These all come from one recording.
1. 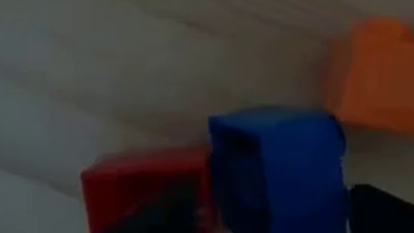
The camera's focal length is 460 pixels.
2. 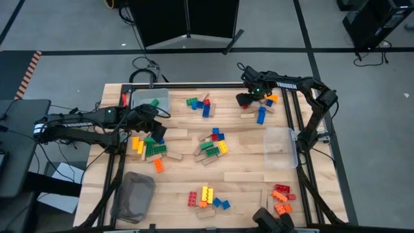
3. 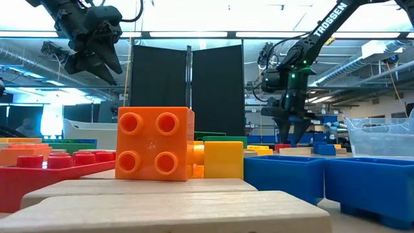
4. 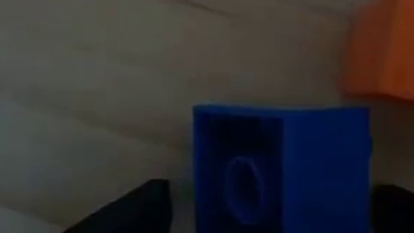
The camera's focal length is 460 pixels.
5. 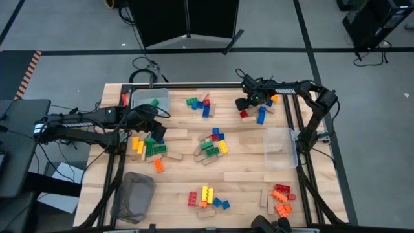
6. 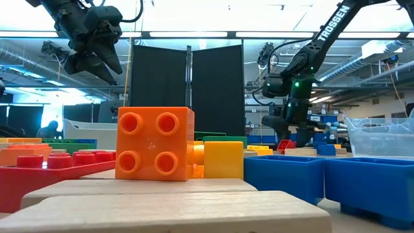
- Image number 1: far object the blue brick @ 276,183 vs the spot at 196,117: spot at 196,117
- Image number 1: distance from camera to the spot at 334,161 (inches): 4.0
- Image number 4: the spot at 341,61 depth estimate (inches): 4.2
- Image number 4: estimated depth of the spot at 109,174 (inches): 4.4
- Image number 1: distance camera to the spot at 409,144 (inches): 5.1
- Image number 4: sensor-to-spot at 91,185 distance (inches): 4.4
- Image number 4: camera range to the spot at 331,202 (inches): 3.2
